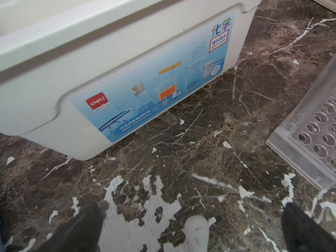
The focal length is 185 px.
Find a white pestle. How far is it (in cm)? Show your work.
Position in the image: (197, 242)
Edges: (187, 243), (207, 243)
Span in the image = 207 − 187 = 20 px
Real span ≈ 2.0 cm
Distance = focal length × real span / span in the image = 185 × 2.0 / 20 = 18.5 cm
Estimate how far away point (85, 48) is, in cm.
12.2
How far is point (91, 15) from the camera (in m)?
0.103
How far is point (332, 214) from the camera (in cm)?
20.0
